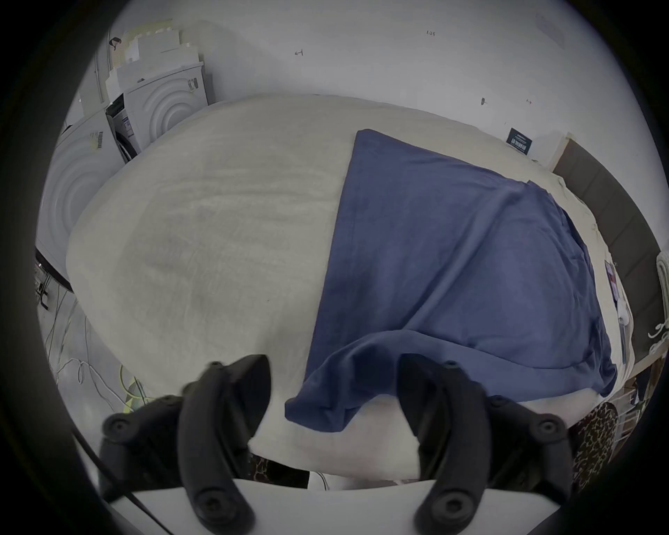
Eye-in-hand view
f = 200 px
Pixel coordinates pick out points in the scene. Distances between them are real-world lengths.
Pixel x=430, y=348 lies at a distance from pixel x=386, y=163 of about 0.276 m.
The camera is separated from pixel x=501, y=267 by 0.186 m.
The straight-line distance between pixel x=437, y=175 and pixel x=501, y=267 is 0.186 m.
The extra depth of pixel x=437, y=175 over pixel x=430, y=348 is 0.142 m.
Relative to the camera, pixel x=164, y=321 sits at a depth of 0.140 m.
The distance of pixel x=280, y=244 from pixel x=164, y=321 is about 0.144 m.
